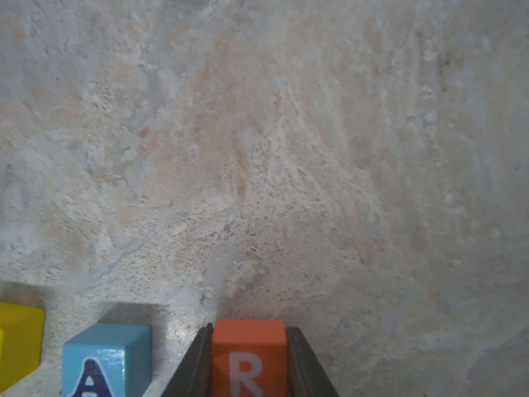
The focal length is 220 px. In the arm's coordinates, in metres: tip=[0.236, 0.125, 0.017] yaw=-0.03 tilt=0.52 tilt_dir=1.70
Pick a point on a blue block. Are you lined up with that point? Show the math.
Blue block: pixel (108, 353)
Spot straight below the gripper: (251, 337)
Gap right in the image ≈ -0.059 m
Gap up in the image ≈ -0.006 m
Image right, in the arm's axes = (cos(yaw), sin(yaw)) = (cos(-0.03), sin(-0.03)) = (1.000, -0.030)
Image up, in the arm's axes = (-sin(yaw), cos(yaw)) = (0.030, 1.000)
Move = gap right · image right + gap up · image up = -0.059 · (1.000, -0.030) + (-0.006) · (0.030, 1.000) = (-0.059, -0.004) m
Target = tip + move = (0.236, 0.125) + (-0.059, -0.004) = (0.177, 0.121) m
Length of the move = √((-0.059)² + (-0.004)²) = 0.059 m
Lined up (within 0.02 m)? 0.059 ≥ 0.02, so no
